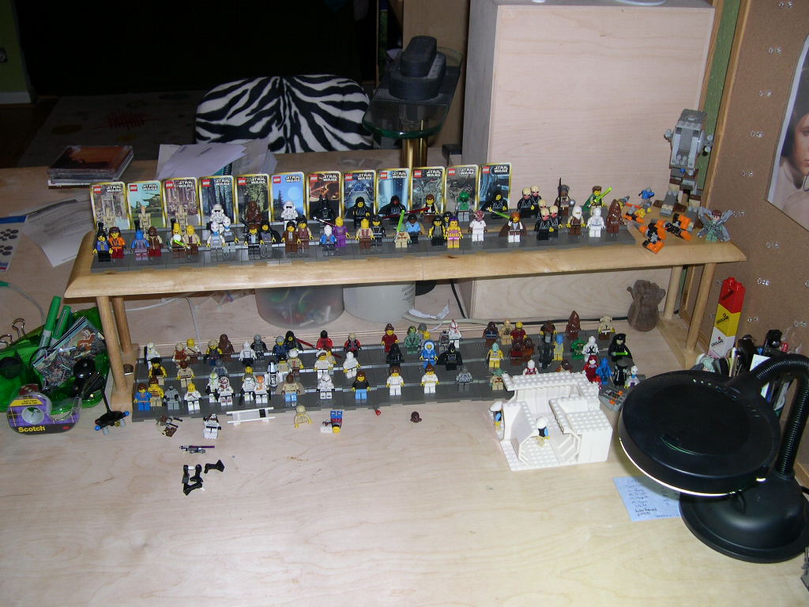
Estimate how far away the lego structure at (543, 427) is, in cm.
117.2
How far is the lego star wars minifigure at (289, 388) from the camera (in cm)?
122.2
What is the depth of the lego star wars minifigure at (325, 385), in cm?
125.8
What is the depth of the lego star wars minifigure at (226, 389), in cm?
121.1
